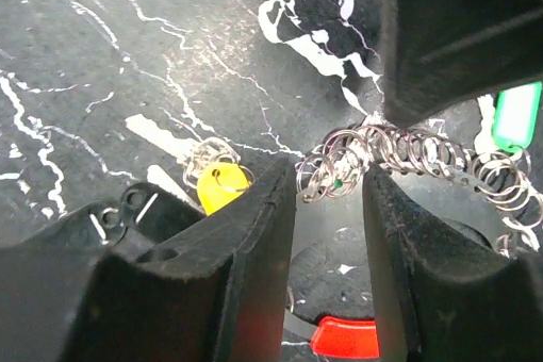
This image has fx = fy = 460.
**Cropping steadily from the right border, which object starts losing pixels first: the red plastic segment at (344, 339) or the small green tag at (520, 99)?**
the small green tag

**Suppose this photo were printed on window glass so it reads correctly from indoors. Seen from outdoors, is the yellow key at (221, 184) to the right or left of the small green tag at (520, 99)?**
right

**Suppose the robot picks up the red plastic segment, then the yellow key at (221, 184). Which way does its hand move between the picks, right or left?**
left

